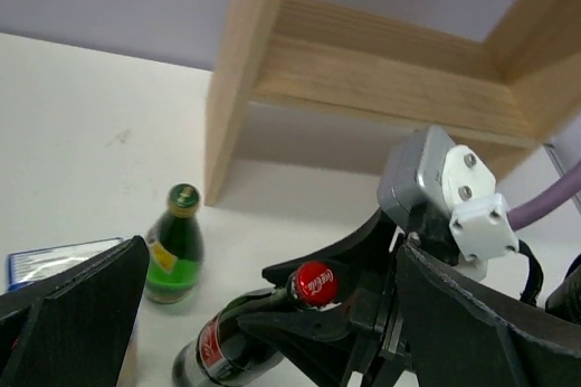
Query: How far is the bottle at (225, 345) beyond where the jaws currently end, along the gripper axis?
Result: Measured along the approach axis, the fingertips are short of the bottle at (225, 345) by 0.043 metres.
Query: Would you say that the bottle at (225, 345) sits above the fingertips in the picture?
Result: No.
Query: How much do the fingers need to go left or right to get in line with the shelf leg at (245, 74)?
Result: To be in line with the shelf leg at (245, 74), the fingertips should slide 0.039 metres left.
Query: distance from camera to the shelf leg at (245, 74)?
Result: Measured from the camera, the shelf leg at (245, 74) is 0.423 metres away.
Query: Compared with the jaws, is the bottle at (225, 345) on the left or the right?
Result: Relative to my fingers, the bottle at (225, 345) is on my left.
